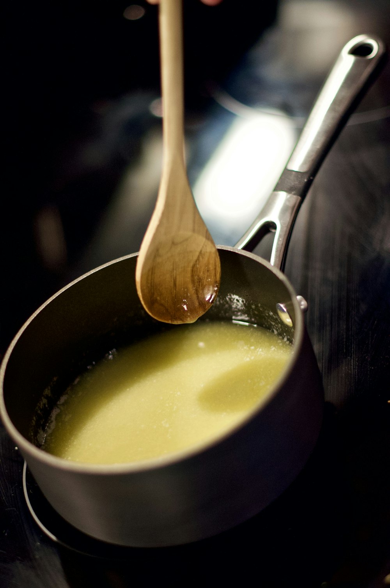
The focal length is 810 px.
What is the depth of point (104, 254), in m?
0.578
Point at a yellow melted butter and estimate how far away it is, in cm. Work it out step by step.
Pixel: (166, 392)
Opposite edges: (43, 446), (289, 345)
Span in pixels = √((289 − 43)² + (446 − 345)²) = 266 px
True span ≈ 15.8 cm
Depth = focal length × true span ÷ span in pixels = 810 × 15.8 ÷ 266 = 48.1 cm
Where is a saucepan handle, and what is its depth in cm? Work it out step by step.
Pixel: (316, 142)
Opposite edges: (251, 250), (371, 36)
Span in pixels = √((371 − 251)² + (250 − 36)²) = 245 px
True span ≈ 14.7 cm
Depth = focal length × true span ÷ span in pixels = 810 × 14.7 ÷ 245 = 48.6 cm
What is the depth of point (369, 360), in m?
0.469
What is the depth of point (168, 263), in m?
0.443
